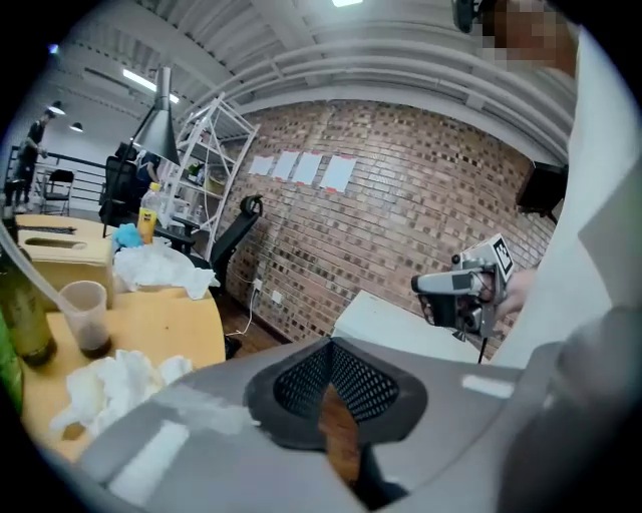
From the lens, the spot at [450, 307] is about 19 cm away.
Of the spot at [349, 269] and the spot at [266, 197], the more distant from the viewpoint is the spot at [266, 197].
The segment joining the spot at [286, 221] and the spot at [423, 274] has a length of 112 cm.
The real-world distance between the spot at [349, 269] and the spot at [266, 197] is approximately 103 cm.
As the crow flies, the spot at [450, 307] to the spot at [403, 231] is 85 cm.
